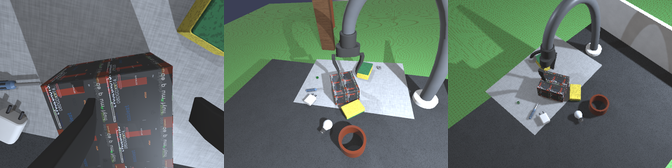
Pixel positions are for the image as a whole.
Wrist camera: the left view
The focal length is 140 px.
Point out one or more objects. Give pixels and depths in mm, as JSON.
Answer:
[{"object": "box", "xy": [119, 110], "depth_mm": 122}, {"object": "charger", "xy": [9, 125], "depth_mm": 196}, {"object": "screwdriver", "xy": [11, 84], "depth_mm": 184}]

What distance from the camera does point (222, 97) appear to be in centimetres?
19.7

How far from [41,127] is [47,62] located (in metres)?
0.113

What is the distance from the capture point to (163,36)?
16.8 centimetres

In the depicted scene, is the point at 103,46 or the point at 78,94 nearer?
the point at 78,94

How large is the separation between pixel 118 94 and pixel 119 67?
0.027 meters

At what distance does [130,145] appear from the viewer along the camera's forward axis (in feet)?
0.448

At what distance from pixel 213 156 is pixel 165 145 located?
0.173 m

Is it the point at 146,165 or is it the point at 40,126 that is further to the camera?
the point at 40,126

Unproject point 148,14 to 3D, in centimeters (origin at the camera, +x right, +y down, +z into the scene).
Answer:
(4.3, -8.2, 15.9)

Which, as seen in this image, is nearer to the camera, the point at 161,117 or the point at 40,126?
the point at 161,117

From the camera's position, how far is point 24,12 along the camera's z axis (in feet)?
0.530

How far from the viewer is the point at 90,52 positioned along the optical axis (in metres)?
0.177

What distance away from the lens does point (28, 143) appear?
238mm

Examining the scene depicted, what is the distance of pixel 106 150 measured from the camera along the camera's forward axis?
0.459ft

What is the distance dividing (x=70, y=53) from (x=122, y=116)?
0.357 ft

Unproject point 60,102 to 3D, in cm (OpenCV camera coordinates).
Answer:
(-4.5, 1.6, 12.0)

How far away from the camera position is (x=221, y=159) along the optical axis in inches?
9.46
